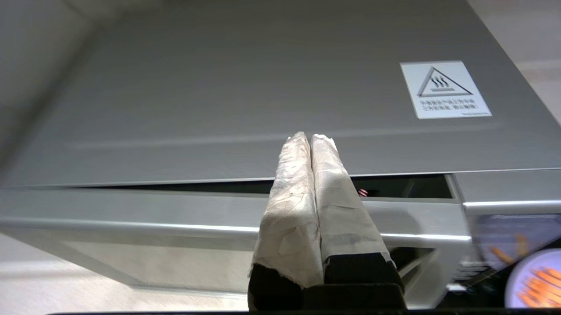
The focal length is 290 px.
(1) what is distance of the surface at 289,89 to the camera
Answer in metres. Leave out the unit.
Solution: 0.325
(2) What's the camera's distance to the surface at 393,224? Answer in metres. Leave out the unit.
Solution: 0.210
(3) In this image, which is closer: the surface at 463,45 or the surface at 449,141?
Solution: surface at 449,141
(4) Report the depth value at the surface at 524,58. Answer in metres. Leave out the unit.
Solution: 0.631
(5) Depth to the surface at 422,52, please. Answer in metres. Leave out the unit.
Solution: 0.345
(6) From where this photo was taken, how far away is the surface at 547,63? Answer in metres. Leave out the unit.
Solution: 0.637
